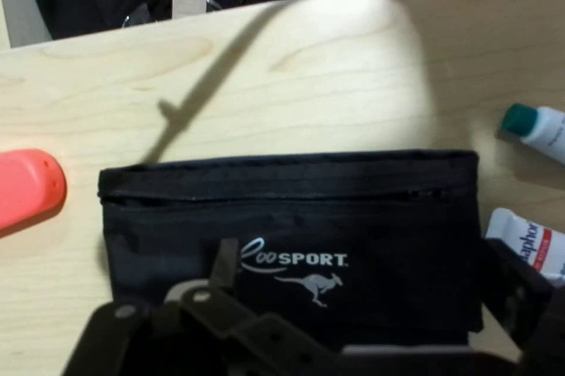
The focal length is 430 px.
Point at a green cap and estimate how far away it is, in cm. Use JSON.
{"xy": [519, 121], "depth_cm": 17.0}
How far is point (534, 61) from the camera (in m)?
0.18
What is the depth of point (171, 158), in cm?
21.6
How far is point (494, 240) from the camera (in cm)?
15.3
